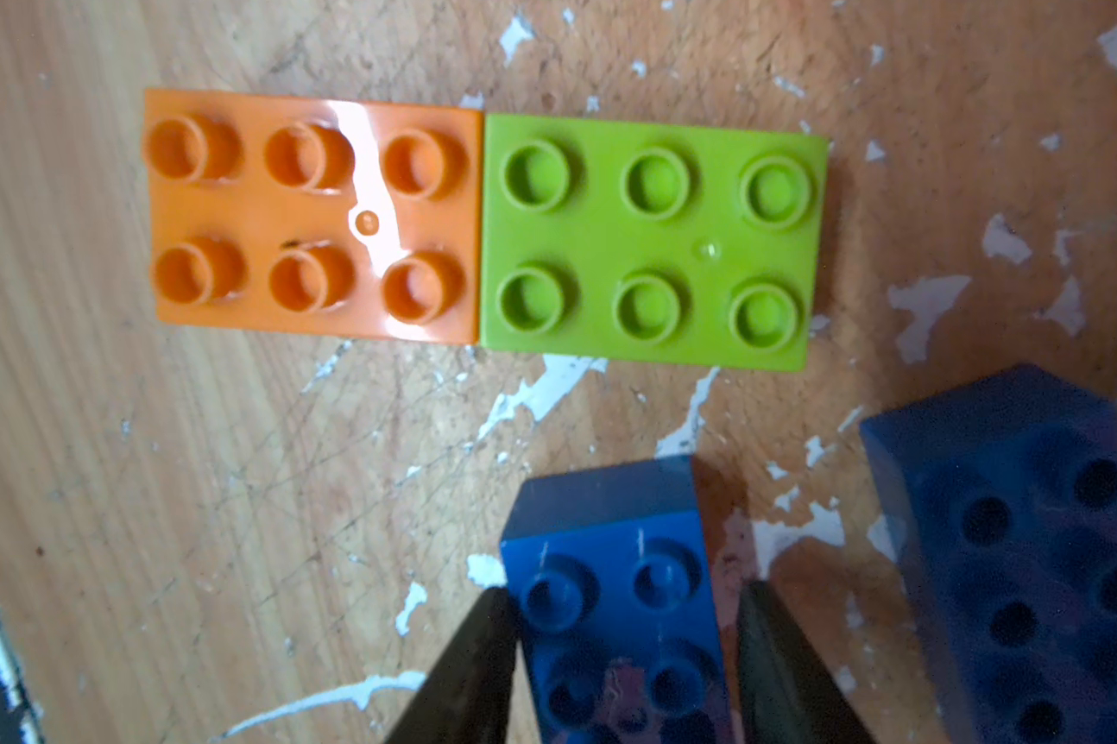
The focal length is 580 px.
Where along the depth axis is the orange brick at <314, 204>, counting from the camera? Tell me briefly.
Answer: Looks like 0.085 meters.
